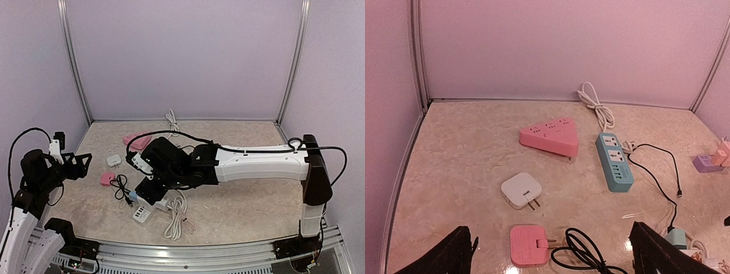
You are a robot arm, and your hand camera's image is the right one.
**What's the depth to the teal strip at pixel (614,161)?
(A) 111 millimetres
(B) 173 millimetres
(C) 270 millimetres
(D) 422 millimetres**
(D) 422 millimetres

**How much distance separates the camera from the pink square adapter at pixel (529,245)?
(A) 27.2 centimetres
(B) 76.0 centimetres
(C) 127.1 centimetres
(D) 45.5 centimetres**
(A) 27.2 centimetres

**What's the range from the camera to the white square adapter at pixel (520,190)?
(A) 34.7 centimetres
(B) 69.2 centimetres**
(A) 34.7 centimetres

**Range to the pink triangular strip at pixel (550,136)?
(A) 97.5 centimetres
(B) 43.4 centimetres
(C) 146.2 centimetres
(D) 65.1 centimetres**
(B) 43.4 centimetres

